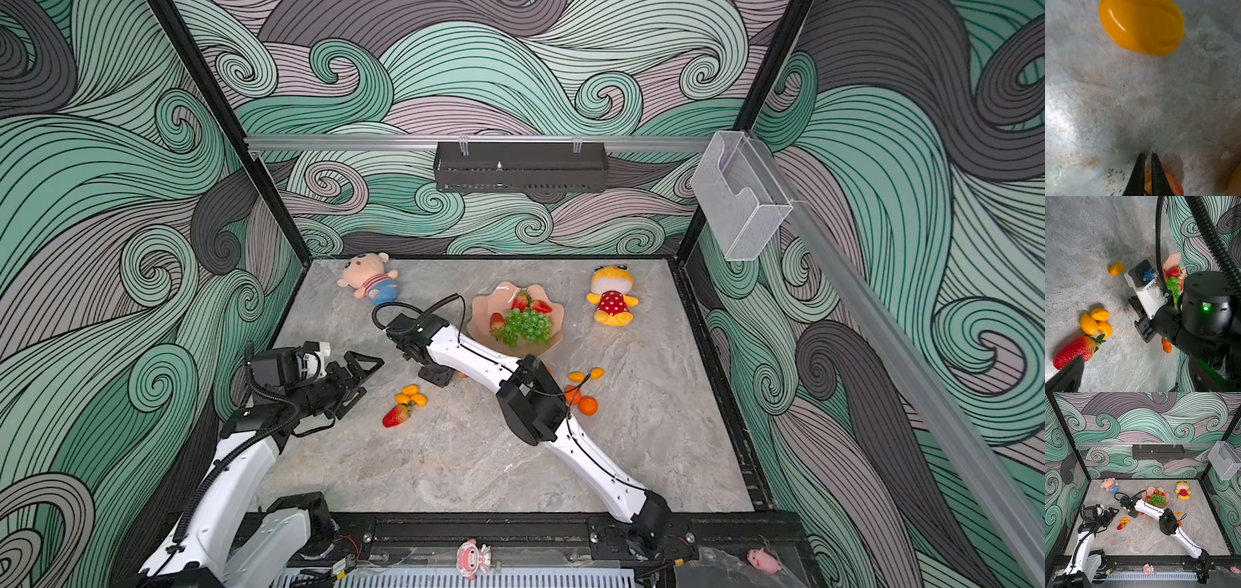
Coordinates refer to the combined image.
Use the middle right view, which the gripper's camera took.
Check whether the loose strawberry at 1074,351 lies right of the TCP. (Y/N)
N
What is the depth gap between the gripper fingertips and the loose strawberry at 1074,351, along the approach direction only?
The loose strawberry at 1074,351 is 5.3cm ahead.
